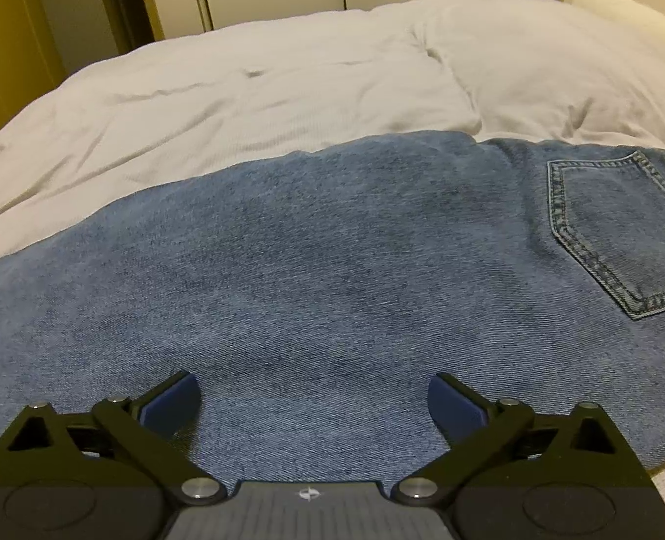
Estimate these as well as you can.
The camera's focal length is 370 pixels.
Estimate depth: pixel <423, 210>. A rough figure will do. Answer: 183 mm.
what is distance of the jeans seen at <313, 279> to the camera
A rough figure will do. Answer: About 155 mm from the camera.
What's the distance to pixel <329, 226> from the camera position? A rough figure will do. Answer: It's about 177 mm away.
